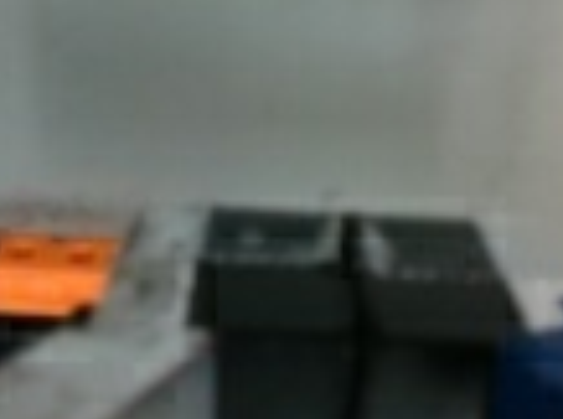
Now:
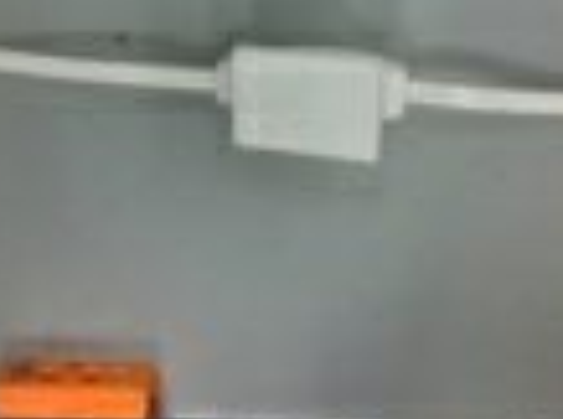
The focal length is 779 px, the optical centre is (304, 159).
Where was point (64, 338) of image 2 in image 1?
[45, 203]
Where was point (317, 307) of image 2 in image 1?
[410, 172]
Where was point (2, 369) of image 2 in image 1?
out of view
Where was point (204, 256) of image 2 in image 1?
[250, 87]
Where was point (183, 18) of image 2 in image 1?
out of view
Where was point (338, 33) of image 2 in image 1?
out of view
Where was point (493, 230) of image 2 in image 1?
out of view
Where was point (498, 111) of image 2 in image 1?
out of view
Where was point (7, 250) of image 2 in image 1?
out of view
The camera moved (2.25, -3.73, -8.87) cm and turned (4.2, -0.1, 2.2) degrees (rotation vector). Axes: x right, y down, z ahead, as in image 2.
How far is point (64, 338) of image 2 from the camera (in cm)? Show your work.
Same point in image 1: (45, 203)
Lens distortion: small
Without the rotation = (45, 203) rotated by (-4.2, 0.1, -2.2) degrees = (48, 271)
Shift in y = 271 − 338 = -67 px
Pixels from centre = 271 − 159 = 112 px
Depth = (focal length × move down − pixels from centre × move ahead) / shift = (779 × (-3.73) − 112 × (-8.87)) / (-67) = (-2905.67 − (-993.44)) / (-67) = -1912.23 / (-67) = 28.5 cm
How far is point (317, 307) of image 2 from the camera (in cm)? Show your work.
Same point in image 1: (410, 172)
Lens distortion: small
Without the rotation = (410, 172) rotated by (-4.2, 0.1, -2.2) degrees = (413, 225)
Shift in x = 413 − 317 = 96 px
Pixels from centre = 413 − 304 = 109 px
Depth = (focal length × move right − pixels from centre × move ahead) / shift = (779 × 2.25 − 109 × (-8.87)) / 96 = (1752.75 − (-966.83)) / 96 = 2719.58 / 96 = 28.3 cm
